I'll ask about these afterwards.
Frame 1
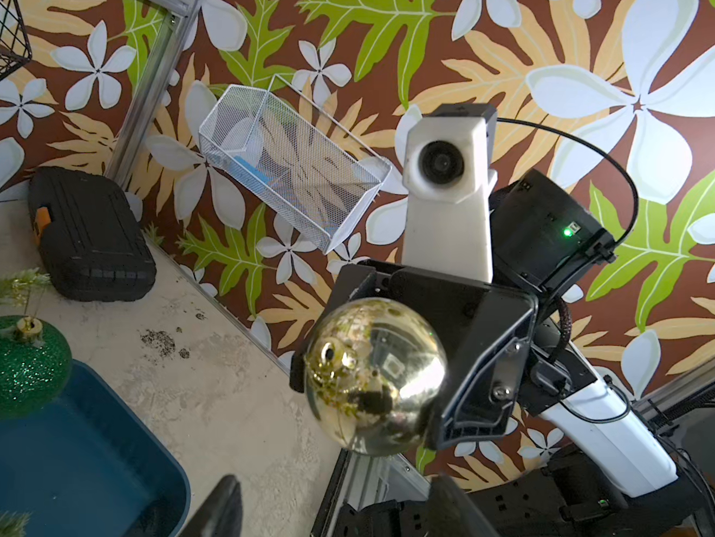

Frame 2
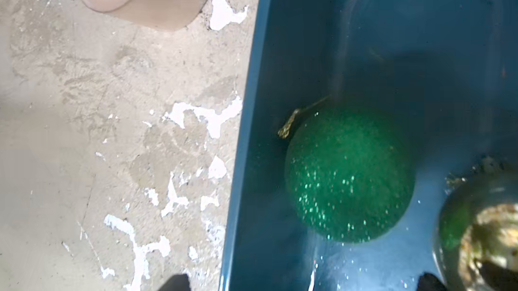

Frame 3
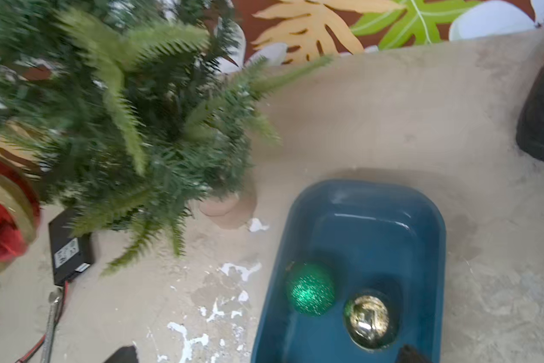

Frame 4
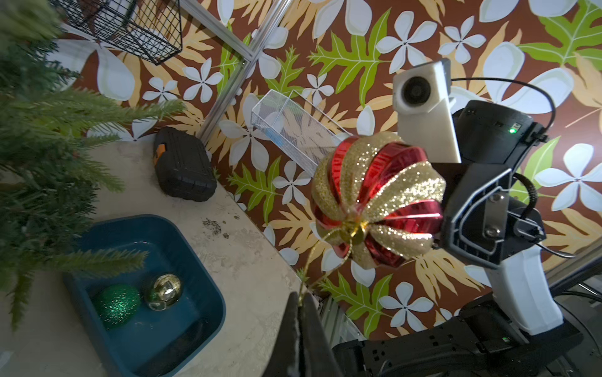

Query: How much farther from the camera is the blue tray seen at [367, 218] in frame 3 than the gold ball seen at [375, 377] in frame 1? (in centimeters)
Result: 25.7 cm
